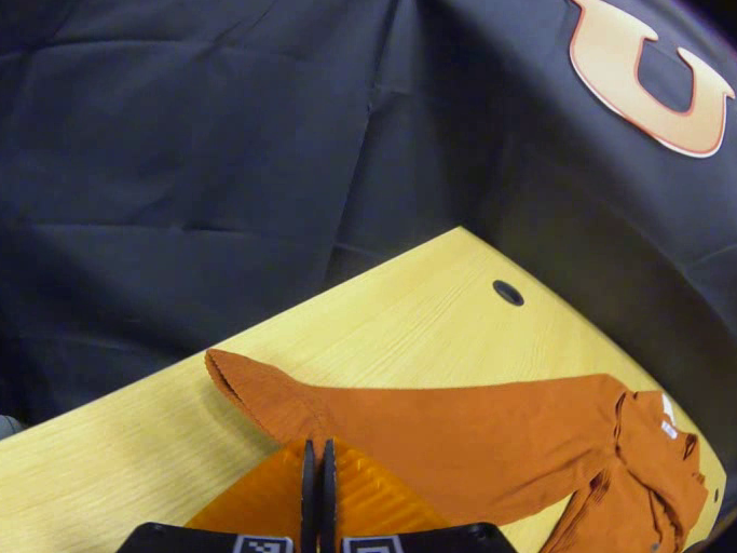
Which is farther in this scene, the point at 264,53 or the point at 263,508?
the point at 264,53

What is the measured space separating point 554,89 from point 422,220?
0.362 metres

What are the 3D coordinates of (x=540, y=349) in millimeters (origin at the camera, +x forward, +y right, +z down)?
(362, 204, 91)

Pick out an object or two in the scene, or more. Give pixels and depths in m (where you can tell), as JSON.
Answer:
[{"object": "wooden table", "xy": [114, 469], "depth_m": 0.118}, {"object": "sleeve", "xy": [438, 426], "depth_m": 0.227}, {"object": "rust-orange garment", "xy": [643, 480]}]

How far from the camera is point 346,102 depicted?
490mm

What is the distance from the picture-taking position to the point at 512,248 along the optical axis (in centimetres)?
55.9

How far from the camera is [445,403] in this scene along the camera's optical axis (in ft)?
0.810

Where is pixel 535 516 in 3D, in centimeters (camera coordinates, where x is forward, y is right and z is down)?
(17.5, 13.5, 19.5)

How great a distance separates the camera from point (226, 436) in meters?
0.167

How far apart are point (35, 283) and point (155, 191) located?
0.337 metres

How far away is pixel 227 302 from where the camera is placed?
0.637 meters

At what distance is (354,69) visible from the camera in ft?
1.506

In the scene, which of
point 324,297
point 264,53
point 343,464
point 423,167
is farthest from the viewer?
point 423,167

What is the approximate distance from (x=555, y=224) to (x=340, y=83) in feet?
1.358

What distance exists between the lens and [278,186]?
539 millimetres

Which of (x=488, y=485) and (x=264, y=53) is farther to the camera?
(x=264, y=53)

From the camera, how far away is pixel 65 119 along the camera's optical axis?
31.0cm

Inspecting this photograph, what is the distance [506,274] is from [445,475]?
382mm
